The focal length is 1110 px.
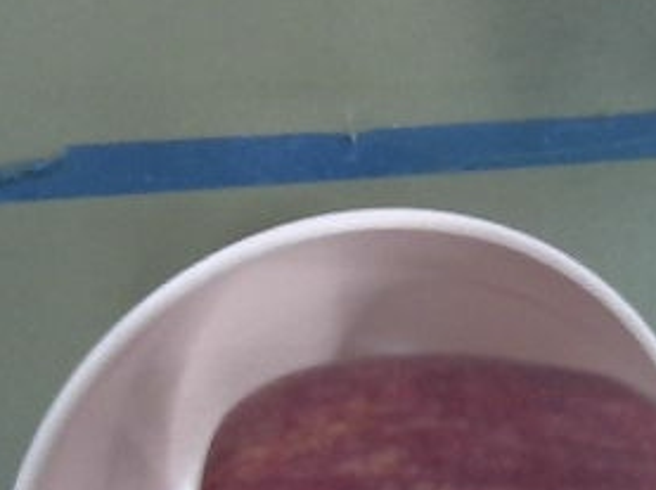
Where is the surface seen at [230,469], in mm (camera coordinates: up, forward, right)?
(-26, 127, -11)

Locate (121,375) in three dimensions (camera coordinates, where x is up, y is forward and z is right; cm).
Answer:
(-2.5, 20.9, -3.9)

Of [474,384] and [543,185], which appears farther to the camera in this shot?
[543,185]

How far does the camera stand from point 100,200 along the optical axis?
21.6 cm

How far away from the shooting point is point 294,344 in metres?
0.223

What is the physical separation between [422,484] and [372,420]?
0.011 metres

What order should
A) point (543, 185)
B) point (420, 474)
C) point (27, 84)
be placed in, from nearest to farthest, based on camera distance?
point (420, 474)
point (27, 84)
point (543, 185)

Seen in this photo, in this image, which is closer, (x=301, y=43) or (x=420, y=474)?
(x=420, y=474)

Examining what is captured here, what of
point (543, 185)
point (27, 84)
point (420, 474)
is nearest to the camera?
point (420, 474)

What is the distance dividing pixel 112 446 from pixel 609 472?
0.118 metres

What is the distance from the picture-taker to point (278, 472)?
12.3 centimetres

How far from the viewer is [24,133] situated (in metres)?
0.213

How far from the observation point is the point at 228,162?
221 millimetres

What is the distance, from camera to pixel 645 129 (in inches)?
9.37

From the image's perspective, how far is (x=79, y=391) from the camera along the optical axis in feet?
0.604

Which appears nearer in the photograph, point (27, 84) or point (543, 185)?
point (27, 84)

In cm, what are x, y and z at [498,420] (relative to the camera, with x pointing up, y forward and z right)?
(-2.0, 12.4, 1.9)

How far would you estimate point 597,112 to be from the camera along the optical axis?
0.236 m

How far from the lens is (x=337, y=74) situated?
0.734ft

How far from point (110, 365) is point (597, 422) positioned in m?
0.096

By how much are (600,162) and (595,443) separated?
124mm

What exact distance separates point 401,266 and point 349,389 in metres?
0.091

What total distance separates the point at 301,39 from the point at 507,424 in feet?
0.387
